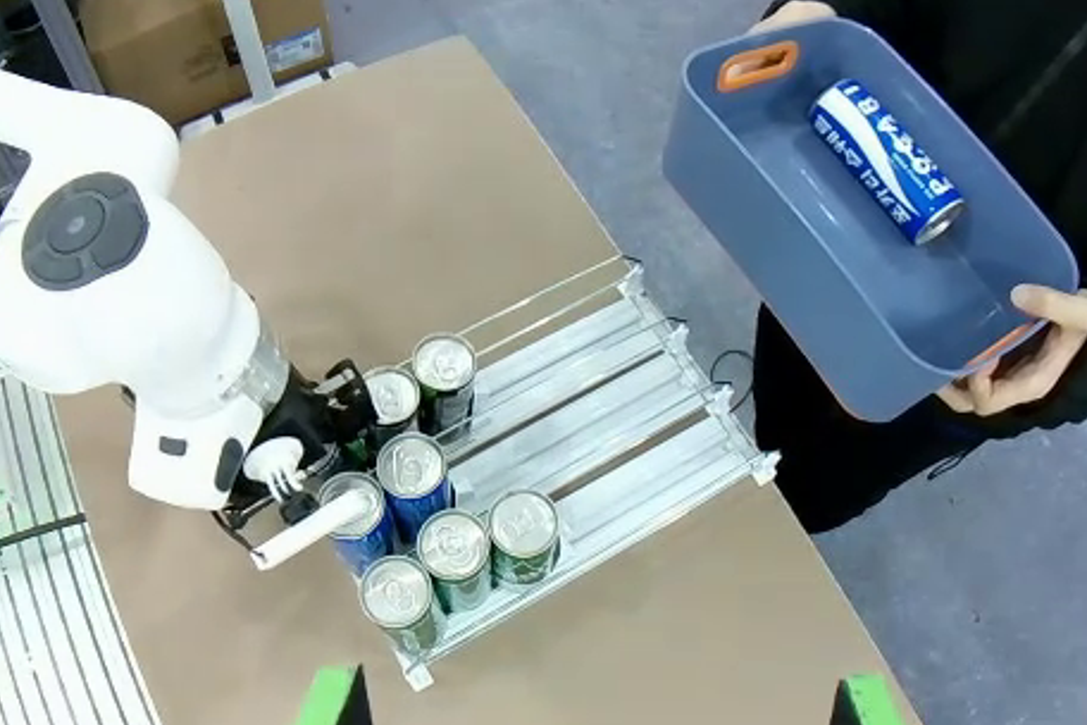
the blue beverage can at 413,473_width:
4.7 centimetres
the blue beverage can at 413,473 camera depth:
61.6 centimetres
